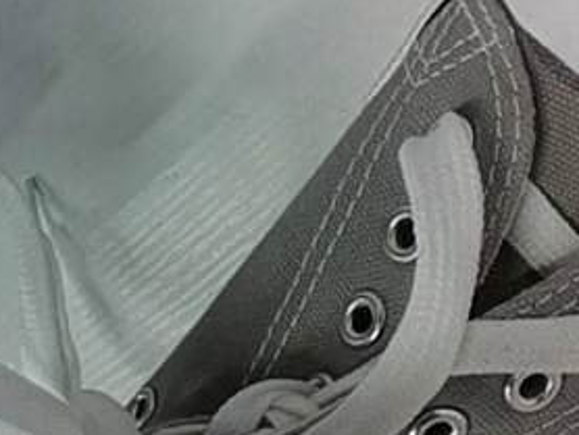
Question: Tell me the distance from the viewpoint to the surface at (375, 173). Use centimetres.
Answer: Its depth is about 12.2 centimetres.

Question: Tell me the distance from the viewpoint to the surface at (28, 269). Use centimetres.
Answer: Its depth is about 20.0 centimetres.

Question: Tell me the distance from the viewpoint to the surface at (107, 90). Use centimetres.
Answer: Its depth is about 19.3 centimetres.

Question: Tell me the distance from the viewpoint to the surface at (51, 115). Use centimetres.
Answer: Its depth is about 20.1 centimetres.

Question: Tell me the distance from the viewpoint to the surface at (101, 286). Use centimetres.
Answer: Its depth is about 19.1 centimetres.

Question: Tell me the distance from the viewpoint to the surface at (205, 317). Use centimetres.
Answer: Its depth is about 13.8 centimetres.

